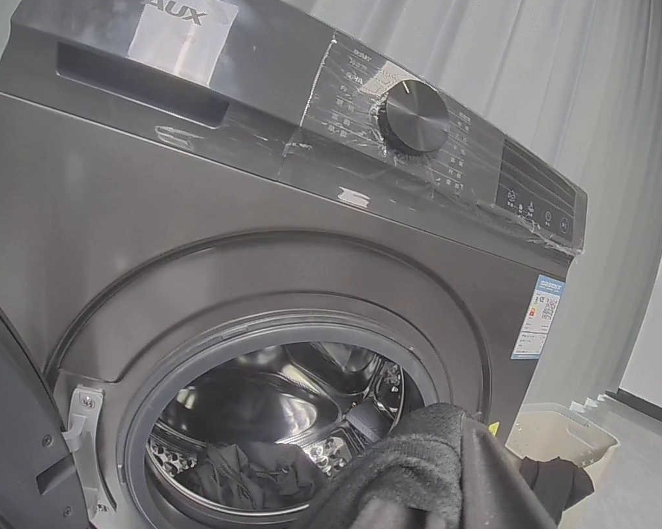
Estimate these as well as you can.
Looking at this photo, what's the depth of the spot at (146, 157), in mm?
It's about 212 mm away.
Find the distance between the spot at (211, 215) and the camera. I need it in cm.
About 23.4 cm from the camera.
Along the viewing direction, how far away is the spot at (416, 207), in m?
The depth is 0.273 m.
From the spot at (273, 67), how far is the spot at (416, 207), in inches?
Just about 6.0 in.
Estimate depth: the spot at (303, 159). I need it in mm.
Looks like 238 mm.
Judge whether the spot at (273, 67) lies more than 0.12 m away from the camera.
Yes
